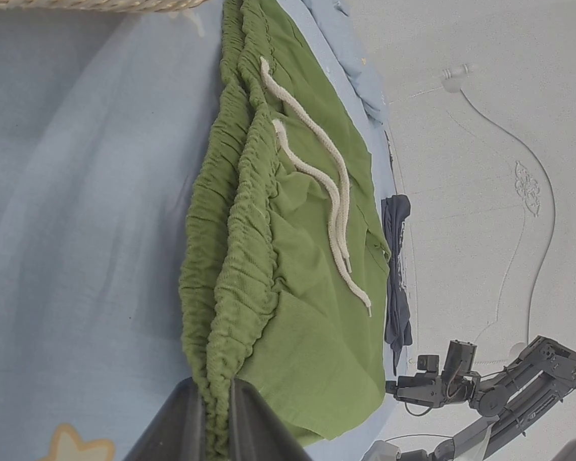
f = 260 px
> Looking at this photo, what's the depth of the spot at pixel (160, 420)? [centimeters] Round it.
It's roughly 5 cm from the lens.
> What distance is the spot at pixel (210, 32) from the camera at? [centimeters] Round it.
It's 16 cm away.
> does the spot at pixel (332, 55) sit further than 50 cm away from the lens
yes
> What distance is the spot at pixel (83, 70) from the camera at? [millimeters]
Depth: 74 mm.
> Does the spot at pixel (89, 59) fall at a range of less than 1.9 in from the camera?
no
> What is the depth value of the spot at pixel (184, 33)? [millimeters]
It's 132 mm away.
